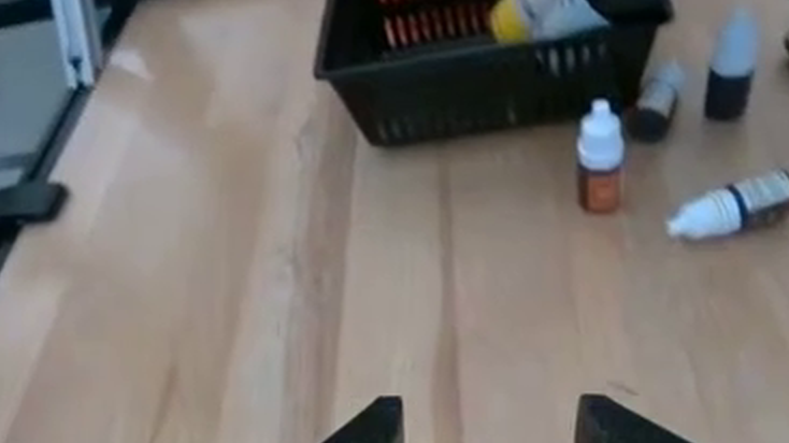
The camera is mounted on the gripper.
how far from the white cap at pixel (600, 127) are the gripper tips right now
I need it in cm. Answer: 19.5
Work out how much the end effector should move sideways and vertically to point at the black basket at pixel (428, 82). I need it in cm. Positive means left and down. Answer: [0.7, -3.9]
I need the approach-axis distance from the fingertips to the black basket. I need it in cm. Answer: 23.6
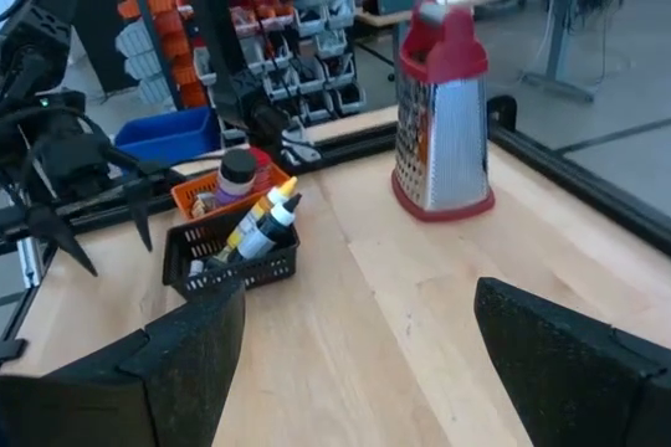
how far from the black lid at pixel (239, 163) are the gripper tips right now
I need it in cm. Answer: 44.2
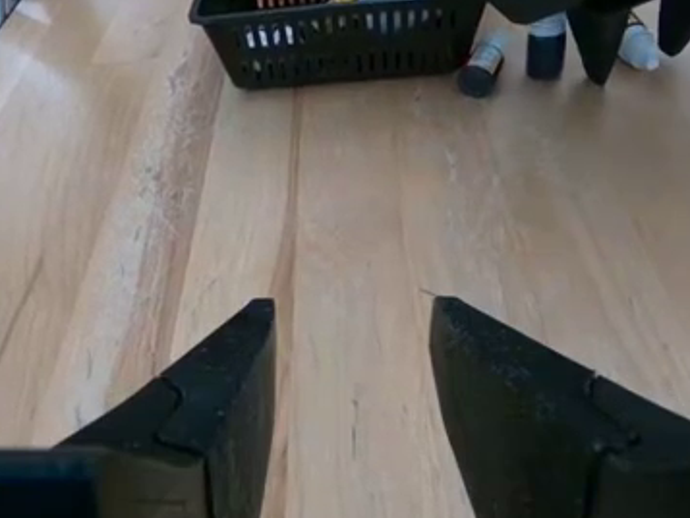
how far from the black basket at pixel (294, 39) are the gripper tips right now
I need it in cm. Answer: 24.9
